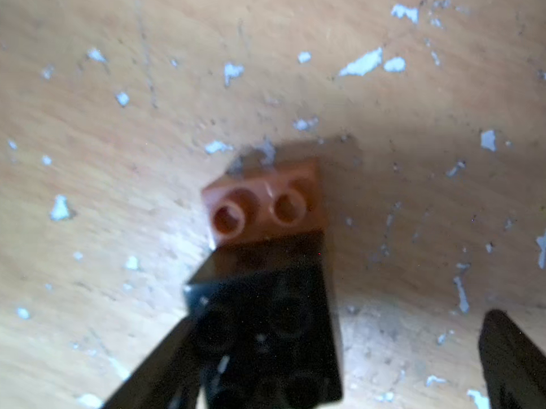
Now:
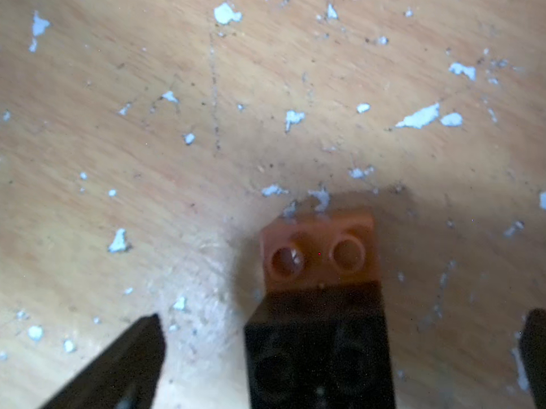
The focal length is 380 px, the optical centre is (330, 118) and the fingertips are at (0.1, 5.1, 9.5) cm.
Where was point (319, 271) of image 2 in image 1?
[262, 225]
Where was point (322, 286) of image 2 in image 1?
[268, 238]
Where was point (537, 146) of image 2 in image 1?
[478, 87]
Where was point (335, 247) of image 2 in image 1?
[276, 202]
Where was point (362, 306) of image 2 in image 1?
[304, 256]
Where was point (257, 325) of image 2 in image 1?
[199, 282]
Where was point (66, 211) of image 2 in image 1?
out of view
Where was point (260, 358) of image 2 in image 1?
[201, 314]
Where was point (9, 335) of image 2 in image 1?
out of view
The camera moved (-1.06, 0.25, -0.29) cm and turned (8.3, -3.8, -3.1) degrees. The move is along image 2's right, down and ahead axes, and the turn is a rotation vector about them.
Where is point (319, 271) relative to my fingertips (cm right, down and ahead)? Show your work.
In image 1: (262, 225)
Lens distortion: small
Without the rotation = (262, 225) rotated by (-8.3, 3.8, 3.1) degrees = (277, 282)
Parallax in x = 277 - 319 = -42 px
Pixels from centre = 277 - 330 = -53 px
Depth = (focal length * move right - pixels from centre * move ahead) / parallax = (380 * (-1.06) - (-53) * (-0.29)) / (-42) = (-402.8 - 15.37) / (-42) = -418.17 / (-42) = 10.0 cm
Right of the camera: about -0.3 cm
Down from the camera: about 3.7 cm
Offset = (right, down, depth) - fingertips = (-0.3, 3.7, 10.0) - (0.1, 5.1, 9.5) = (-0.4, -1.4, 0.5) cm
Is that point where the fingertips would close? maybe
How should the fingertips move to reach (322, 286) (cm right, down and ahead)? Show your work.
In image 1: (268, 238)
Lens distortion: small
Without the rotation = (268, 238) rotated by (-8.3, 3.8, 3.1) degrees = (283, 297)
Parallax in x = 283 - 322 = -39 px
Pixels from centre = 283 - 330 = -47 px
Depth = (focal length * move right - pixels from centre * move ahead) / parallax = (380 * (-1.06) - (-47) * (-0.29)) / (-39) = (-402.8 - 13.63) / (-39) = -416.43 / (-39) = 10.7 cm
Right of the camera: about -0.2 cm
Down from the camera: about 4.4 cm
Offset = (right, down, depth) - fingertips = (-0.2, 4.4, 10.7) - (0.1, 5.1, 9.5) = (-0.3, -0.7, 1.2) cm
Is that point where the fingertips would close? maybe
